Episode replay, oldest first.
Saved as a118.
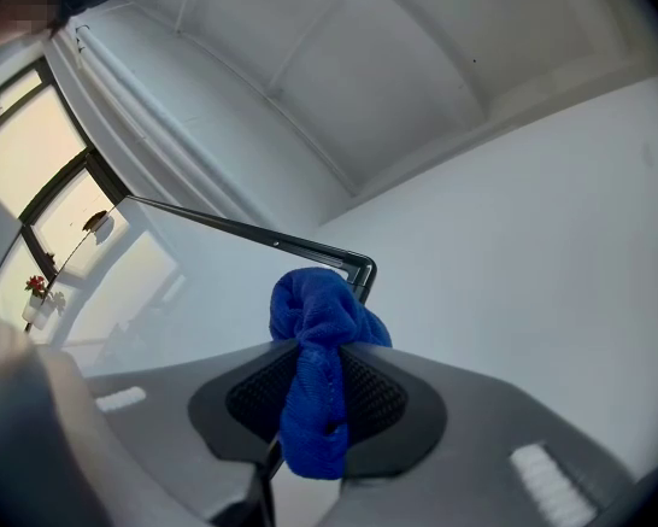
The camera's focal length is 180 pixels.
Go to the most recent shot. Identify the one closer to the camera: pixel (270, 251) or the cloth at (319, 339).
The cloth at (319, 339) sits closer.
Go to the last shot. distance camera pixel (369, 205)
37.7 inches.
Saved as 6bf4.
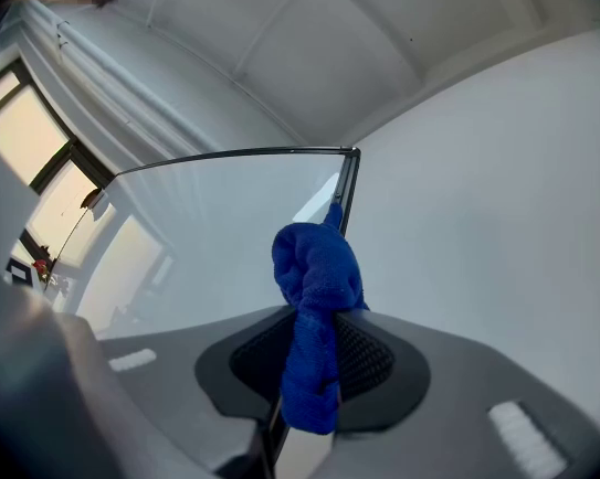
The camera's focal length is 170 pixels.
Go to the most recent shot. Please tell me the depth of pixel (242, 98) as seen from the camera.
I'd estimate 51.6 inches.
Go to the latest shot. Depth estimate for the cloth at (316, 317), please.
Close to 3.8 inches.
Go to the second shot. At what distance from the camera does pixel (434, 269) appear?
Around 10.8 inches.
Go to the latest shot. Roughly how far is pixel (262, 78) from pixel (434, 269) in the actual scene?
Around 79.5 inches.
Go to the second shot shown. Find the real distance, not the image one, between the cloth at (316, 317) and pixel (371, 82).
Approximately 70.2 inches.
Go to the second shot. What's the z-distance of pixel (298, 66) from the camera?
Pixel (298, 66) sits about 42.2 inches away.
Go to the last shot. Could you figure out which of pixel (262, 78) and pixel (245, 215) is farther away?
My answer is pixel (262, 78).
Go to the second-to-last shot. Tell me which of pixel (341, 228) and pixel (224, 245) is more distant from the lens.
Farther: pixel (341, 228)
